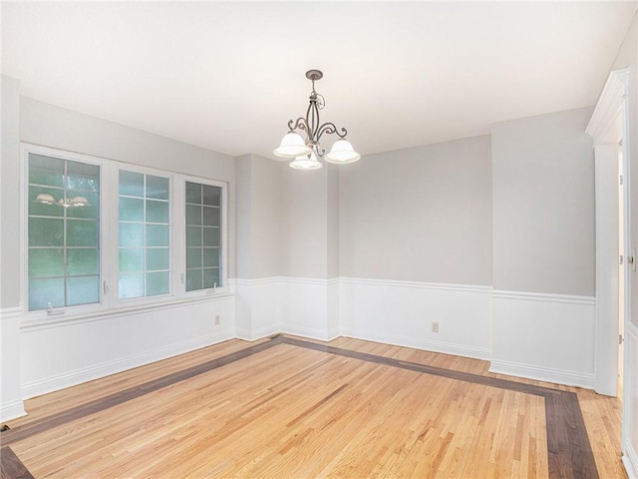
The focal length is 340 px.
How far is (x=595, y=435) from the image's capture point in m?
2.39

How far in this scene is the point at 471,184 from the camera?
13.5 ft

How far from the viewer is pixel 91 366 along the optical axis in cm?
338

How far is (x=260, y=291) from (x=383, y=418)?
9.19 feet

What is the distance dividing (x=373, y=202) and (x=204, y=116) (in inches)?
97.7

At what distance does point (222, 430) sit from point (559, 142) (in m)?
3.96

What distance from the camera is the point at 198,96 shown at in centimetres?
299

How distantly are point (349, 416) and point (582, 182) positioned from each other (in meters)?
3.03

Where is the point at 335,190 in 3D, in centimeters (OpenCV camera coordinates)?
(25, -74, 506)

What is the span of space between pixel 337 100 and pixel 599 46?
1.87 m

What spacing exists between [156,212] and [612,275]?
478cm

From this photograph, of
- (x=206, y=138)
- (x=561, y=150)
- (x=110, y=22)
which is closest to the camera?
(x=110, y=22)

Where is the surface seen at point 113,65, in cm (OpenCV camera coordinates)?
(-150, -127, 246)

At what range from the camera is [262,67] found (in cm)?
249

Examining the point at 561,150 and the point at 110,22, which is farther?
the point at 561,150

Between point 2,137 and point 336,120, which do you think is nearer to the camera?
point 2,137

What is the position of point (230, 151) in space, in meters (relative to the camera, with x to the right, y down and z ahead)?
(-1.24, -1.24, 4.76)

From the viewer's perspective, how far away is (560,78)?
2.67 m

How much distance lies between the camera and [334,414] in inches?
107

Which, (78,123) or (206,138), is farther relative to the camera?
(206,138)

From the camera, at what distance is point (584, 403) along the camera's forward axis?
9.35ft

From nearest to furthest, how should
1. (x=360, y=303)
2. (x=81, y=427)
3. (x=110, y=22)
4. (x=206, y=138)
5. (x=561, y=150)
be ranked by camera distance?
(x=110, y=22) → (x=81, y=427) → (x=561, y=150) → (x=206, y=138) → (x=360, y=303)

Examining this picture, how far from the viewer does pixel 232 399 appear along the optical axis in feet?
9.77
